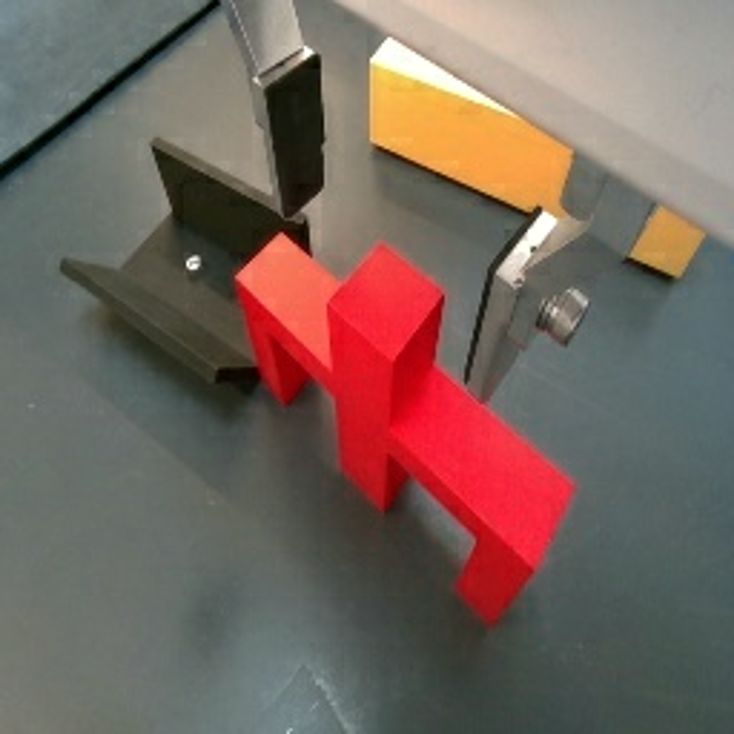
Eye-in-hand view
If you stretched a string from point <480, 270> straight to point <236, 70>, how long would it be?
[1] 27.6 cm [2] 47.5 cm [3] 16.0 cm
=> [1]
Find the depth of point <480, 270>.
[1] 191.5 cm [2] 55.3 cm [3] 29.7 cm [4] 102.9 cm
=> [3]
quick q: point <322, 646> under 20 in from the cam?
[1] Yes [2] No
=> [1]
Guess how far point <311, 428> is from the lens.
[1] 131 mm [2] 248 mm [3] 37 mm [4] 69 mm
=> [2]
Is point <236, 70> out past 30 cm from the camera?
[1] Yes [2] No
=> [1]
